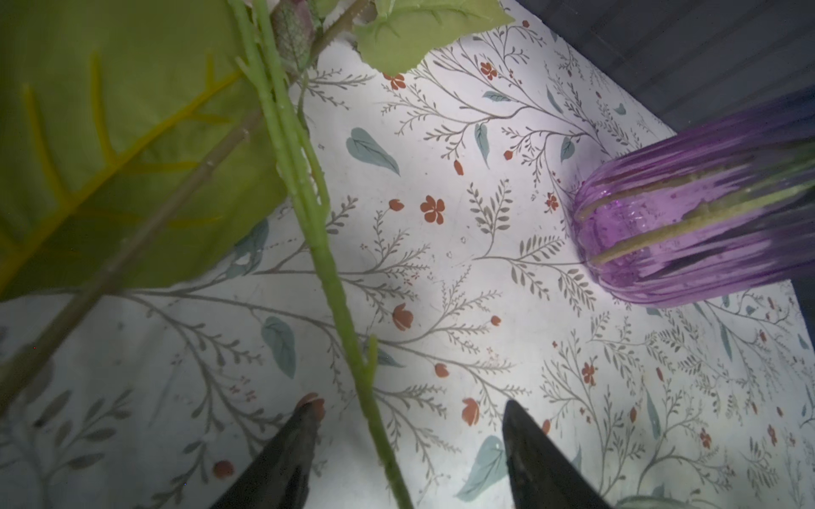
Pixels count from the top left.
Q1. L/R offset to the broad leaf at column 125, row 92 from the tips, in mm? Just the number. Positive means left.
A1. 87

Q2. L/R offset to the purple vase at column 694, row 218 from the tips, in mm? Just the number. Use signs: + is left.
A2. -163

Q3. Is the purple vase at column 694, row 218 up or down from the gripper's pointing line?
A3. up

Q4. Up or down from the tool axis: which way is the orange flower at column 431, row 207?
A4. up

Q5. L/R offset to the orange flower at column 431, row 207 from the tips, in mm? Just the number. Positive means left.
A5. -15

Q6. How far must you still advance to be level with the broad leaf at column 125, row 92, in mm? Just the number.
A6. 41

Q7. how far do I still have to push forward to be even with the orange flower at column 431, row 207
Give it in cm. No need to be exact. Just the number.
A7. 10

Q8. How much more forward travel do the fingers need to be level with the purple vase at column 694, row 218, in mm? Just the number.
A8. 88

